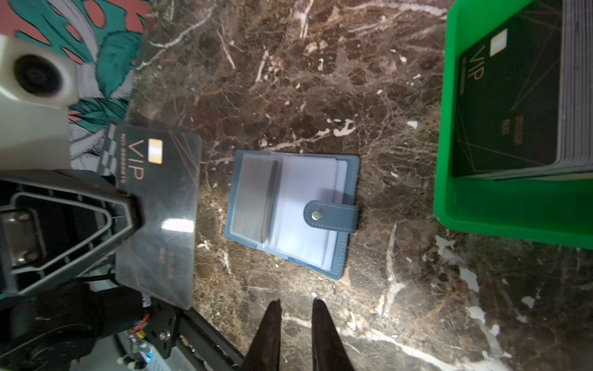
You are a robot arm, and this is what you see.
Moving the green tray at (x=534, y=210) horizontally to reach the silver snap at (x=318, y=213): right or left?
left

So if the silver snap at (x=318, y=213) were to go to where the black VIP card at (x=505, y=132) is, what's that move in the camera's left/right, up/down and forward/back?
right 9.6cm, then up 4.7cm, then back 5.8cm

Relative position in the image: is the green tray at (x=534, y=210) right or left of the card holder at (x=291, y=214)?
right

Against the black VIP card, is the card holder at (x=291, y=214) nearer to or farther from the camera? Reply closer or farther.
farther

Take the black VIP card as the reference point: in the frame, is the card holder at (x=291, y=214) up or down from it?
down

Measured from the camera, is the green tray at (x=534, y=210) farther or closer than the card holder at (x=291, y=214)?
closer

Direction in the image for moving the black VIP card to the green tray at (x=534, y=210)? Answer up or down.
down

